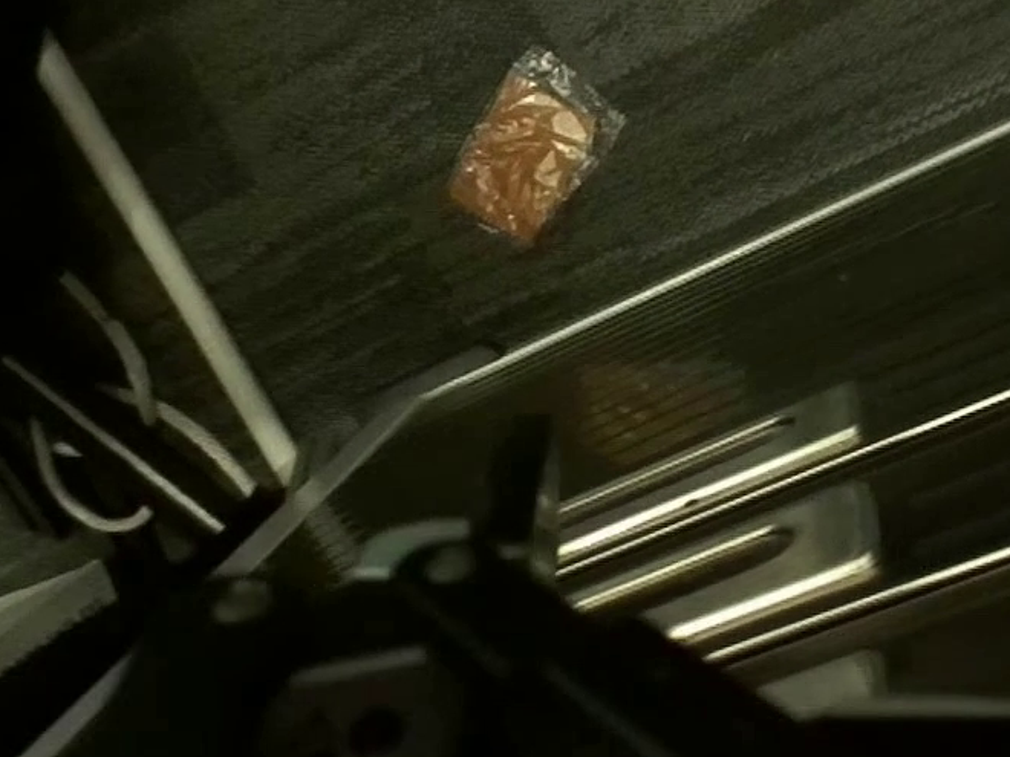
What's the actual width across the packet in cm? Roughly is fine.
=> 13
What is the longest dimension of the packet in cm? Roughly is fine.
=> 19
